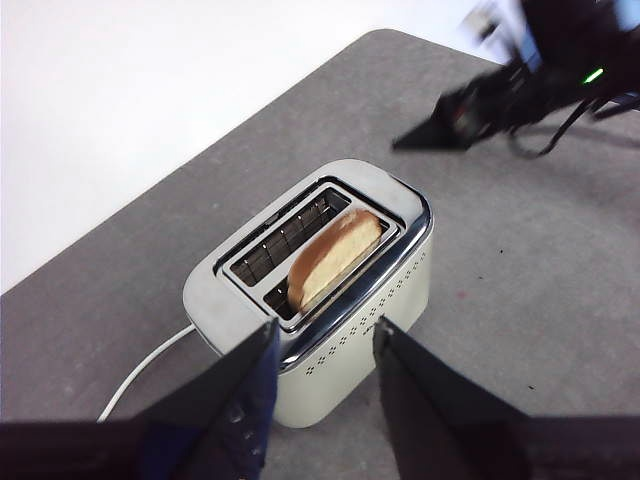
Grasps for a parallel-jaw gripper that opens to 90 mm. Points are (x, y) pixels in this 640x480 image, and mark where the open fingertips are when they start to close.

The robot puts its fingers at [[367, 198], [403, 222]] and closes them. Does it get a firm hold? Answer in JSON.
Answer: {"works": false, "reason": "misses"}

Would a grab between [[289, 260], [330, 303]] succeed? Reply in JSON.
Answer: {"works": true}

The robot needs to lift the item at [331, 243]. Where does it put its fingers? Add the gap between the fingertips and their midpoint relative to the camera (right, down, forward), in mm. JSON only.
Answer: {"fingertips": [[309, 240], [344, 293]], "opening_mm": 71, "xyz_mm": [-1, 23, 421]}

